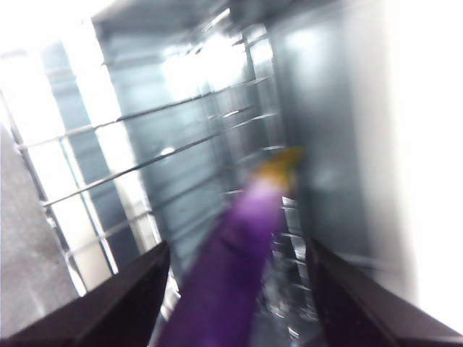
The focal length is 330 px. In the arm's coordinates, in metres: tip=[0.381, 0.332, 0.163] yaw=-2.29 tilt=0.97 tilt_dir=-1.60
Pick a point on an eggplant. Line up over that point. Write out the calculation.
Eggplant: at (231, 267)
Going straight down, the gripper lands at: (78, 240)
Offset right in the image ≈ 0.032 m
Offset up in the image ≈ -0.011 m
Image right, in the arm's axes = (cos(yaw), sin(yaw)) = (cos(-2.29), sin(-2.29)) = (-0.659, -0.752)
Image up, in the arm's axes = (-sin(yaw), cos(yaw)) = (0.752, -0.659)
Move = offset right · image right + offset up · image up = 0.032 · (-0.659, -0.752) + (-0.011) · (0.752, -0.659) = (-0.029, -0.017) m
New position = tip + move = (0.381, 0.332) + (-0.029, -0.017) = (0.352, 0.315) m
Distance to move = √((-0.029)² + (-0.017)²) = 0.034 m
Lined up already (within 0.02 m)? 0.034 ≥ 0.02, so no
